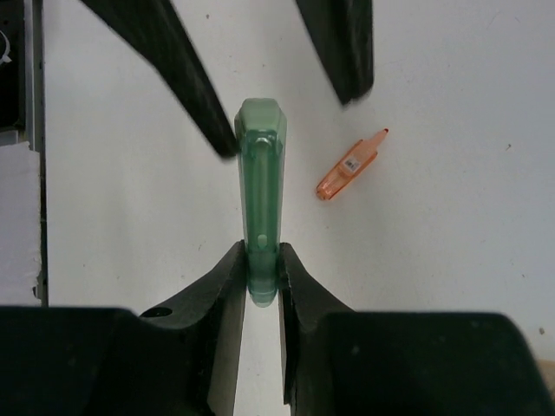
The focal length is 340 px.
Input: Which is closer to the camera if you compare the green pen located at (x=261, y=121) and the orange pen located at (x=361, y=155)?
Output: the green pen
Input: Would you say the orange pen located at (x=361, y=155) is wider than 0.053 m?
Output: no
